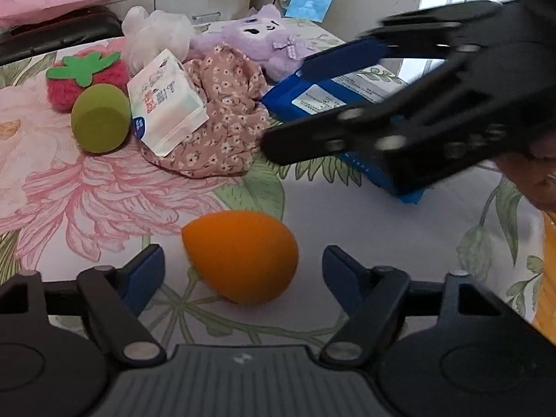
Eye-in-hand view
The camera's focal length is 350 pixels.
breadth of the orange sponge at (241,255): 0.05 m
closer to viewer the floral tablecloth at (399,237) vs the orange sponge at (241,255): The orange sponge
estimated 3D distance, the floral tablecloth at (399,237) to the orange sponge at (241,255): 0.10 m
